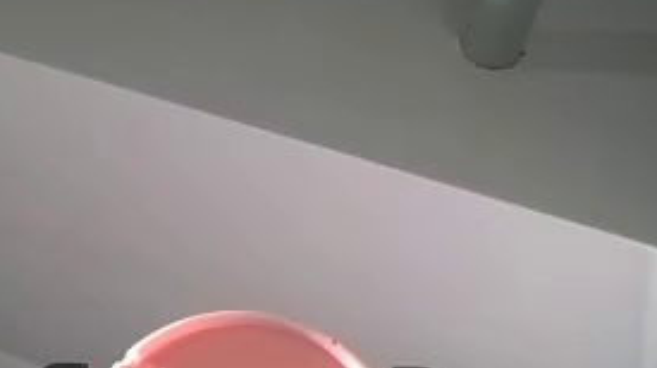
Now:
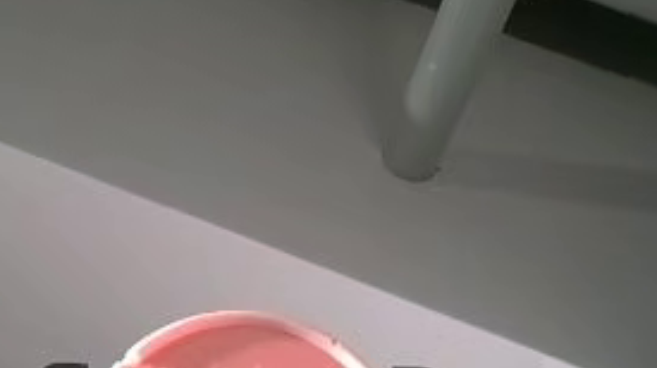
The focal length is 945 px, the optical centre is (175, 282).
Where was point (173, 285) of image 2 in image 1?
[243, 203]
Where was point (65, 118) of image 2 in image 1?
[117, 37]
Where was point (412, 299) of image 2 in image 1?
[498, 198]
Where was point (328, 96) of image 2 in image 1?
out of view
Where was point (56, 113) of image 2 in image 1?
[106, 33]
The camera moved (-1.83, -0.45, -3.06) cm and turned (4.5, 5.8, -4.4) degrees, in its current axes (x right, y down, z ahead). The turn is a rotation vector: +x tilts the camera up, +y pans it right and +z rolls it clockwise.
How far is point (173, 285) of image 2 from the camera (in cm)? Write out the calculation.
Same point in image 1: (243, 203)
Lens distortion: small
Corrected for the turn = (243, 203) rotated by (-4.5, -5.8, 4.4) degrees = (150, 279)
Parallax in x = 150 - 173 = -23 px
Pixels from centre = 150 - 175 = -25 px
Depth = (focal length × move right - pixels from centre × move ahead) / parallax = (945 × (-1.83) - (-25) × (-3.06)) / (-23) = (-1729.35 - 76.5) / (-23) = -1805.85 / (-23) = 78.5 cm
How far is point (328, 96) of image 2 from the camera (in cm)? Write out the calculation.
Same point in image 1: out of view, so can't triangulate
Estimated depth ≈ 83.1 cm
